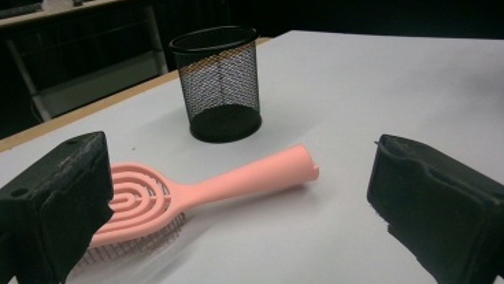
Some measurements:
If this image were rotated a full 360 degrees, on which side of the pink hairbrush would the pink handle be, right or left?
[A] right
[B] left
A

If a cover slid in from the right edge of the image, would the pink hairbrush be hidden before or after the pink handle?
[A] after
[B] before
A

